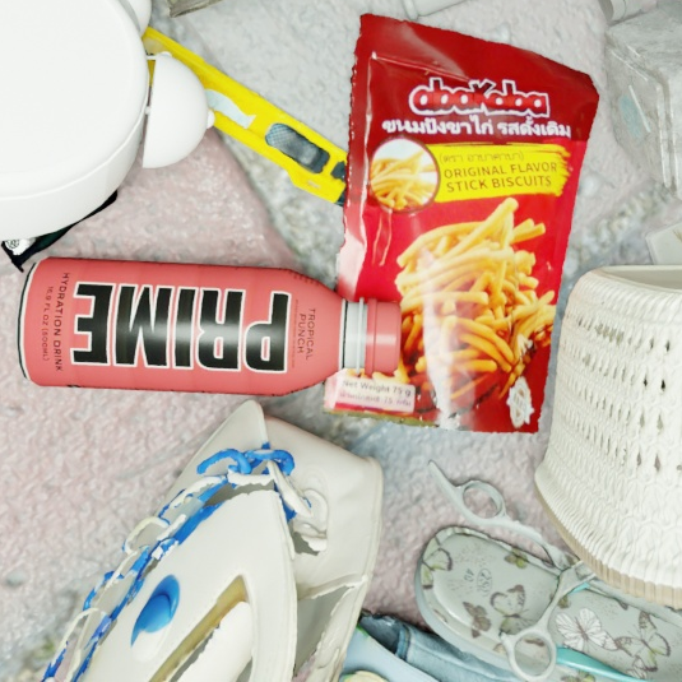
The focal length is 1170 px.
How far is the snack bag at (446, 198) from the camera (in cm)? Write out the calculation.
Edges: (483, 38), (429, 423)
Real size across the view ≈ 20.7 cm
Apparent size = √((483 − 429)² + (423 − 38)²) = 389 px
Depth = focal length × real size / apparent size = 1170 × 20.7 / 389 = 62.3 cm
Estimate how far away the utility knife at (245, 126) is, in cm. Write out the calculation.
Edges: (145, 46), (345, 186)
Real size across the view ≈ 12.5 cm
Apparent size = √((345 − 145)² + (186 − 46)²) = 244 px
Depth = focal length × real size / apparent size = 1170 × 12.5 / 244 = 59.9 cm
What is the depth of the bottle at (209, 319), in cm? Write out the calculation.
Edges: (17, 319), (398, 339)
Real size across the view ≈ 18.5 cm
Apparent size = √((398 − 17)² + (339 − 319)²) = 382 px
Depth = focal length × real size / apparent size = 1170 × 18.5 / 382 = 56.7 cm
